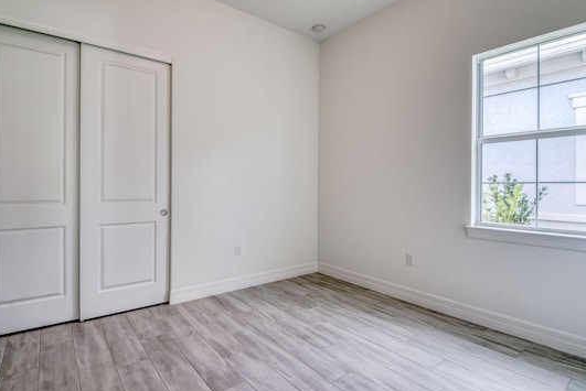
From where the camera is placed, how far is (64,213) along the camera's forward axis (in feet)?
8.19

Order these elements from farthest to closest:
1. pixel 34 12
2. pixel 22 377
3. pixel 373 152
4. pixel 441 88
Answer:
pixel 373 152 → pixel 441 88 → pixel 34 12 → pixel 22 377

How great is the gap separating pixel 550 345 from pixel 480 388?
93cm

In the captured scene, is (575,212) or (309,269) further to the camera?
(309,269)

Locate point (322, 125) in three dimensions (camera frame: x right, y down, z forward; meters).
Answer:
(0.39, -0.96, 4.20)

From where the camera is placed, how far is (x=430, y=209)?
10.2 ft

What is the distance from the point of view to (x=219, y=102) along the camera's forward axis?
3.28 meters

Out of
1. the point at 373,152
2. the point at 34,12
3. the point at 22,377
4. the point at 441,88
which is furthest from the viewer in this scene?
the point at 373,152

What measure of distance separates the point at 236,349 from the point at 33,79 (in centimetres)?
258

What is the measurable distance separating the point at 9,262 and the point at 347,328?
105 inches

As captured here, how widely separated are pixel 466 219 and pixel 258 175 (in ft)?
7.05

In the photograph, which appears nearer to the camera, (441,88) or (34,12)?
(34,12)

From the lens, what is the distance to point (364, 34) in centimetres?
361

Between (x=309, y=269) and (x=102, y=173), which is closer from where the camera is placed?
(x=102, y=173)

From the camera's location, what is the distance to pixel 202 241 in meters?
3.24

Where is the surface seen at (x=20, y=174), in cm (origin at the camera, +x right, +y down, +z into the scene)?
(-209, -16, 229)

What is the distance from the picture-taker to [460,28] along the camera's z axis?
2839 millimetres

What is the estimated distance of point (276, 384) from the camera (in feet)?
6.21

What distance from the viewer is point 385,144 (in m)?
3.47

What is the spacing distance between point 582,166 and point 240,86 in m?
3.07

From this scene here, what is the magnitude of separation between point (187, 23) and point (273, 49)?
108 cm

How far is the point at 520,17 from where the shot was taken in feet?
8.25

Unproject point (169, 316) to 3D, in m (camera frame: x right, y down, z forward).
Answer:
(-1.10, 1.07, 2.76)
